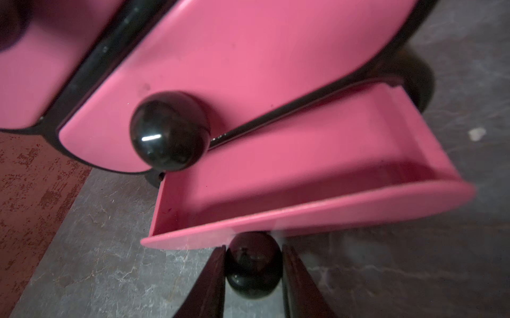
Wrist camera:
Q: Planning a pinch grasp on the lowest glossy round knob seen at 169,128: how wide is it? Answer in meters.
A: About 0.029 m
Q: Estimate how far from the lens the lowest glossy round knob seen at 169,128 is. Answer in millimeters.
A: About 65 mm
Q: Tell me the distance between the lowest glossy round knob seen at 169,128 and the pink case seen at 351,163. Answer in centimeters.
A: About 10.1 cm
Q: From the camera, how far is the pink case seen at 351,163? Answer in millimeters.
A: About 108 mm
